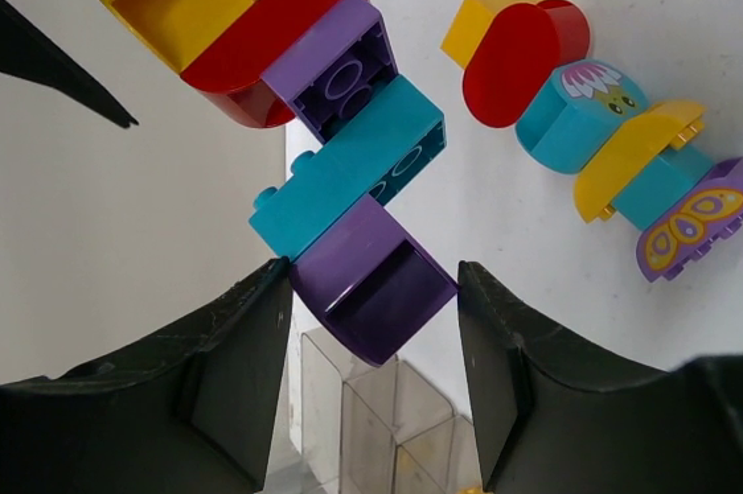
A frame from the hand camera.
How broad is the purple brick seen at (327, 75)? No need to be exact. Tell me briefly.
Somewhere near 3 centimeters.
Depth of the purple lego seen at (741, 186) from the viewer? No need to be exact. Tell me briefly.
Looks like 19 centimeters.
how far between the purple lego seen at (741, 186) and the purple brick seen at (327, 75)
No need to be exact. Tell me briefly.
Just about 16 centimeters.
